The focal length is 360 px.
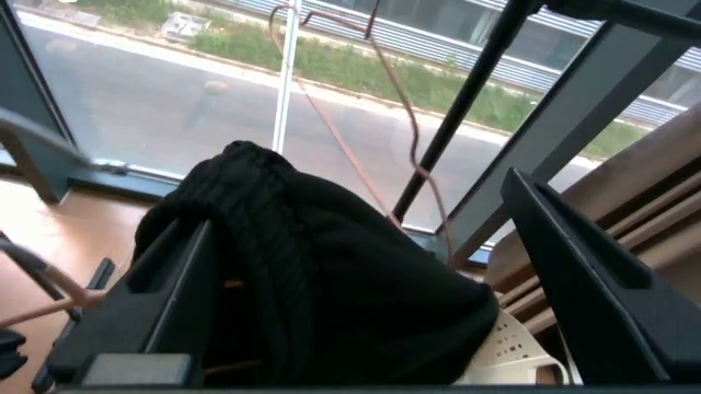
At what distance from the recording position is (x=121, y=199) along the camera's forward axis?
51.48 inches

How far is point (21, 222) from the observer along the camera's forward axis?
1.157 meters

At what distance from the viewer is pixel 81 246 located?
116.9 centimetres

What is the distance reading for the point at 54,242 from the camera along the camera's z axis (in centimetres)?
115.1

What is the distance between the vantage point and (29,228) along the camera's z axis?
1.147 metres

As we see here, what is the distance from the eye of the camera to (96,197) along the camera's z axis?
4.229ft
